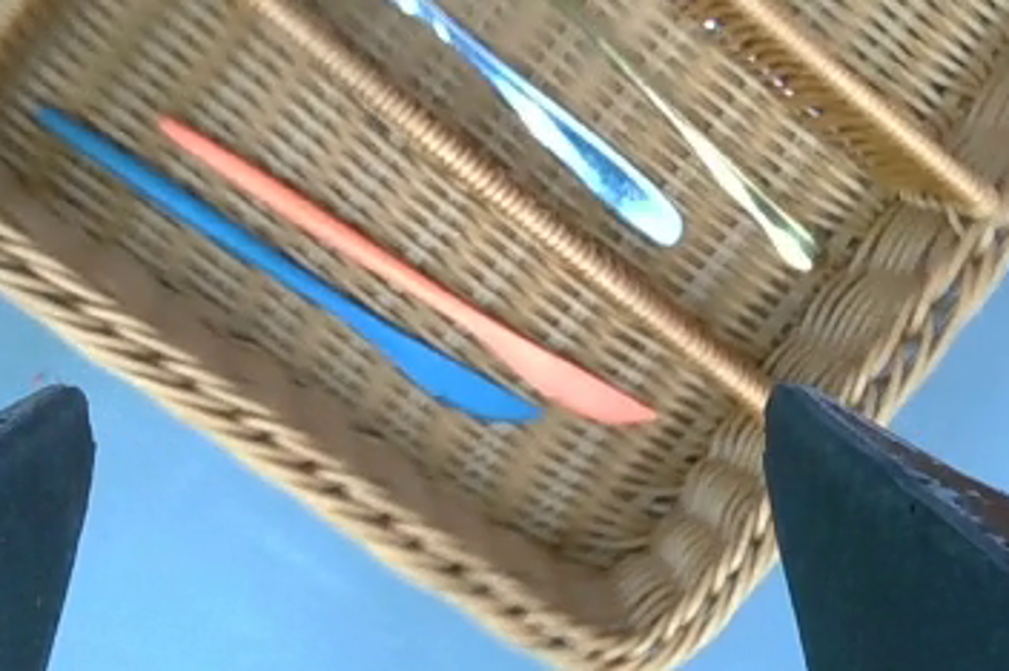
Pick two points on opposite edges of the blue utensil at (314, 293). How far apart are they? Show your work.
Real size ≈ 18.2 cm
Endpoints: (38, 120), (519, 422)
Size in the image = √((519 - 38)² + (422 - 120)²) = 568 px
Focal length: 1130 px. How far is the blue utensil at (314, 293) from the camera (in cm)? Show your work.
Distance from the camera = focal length · real size / size in the image = 1130 · 18.2 / 568 = 36.2 cm
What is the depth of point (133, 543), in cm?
37.9
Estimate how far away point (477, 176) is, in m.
0.317
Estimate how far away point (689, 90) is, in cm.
37.4
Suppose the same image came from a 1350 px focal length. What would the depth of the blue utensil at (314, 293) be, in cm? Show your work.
Distance from the camera = focal length · real size / size in the image = 1350 · 18.2 / 568 = 43.3 cm
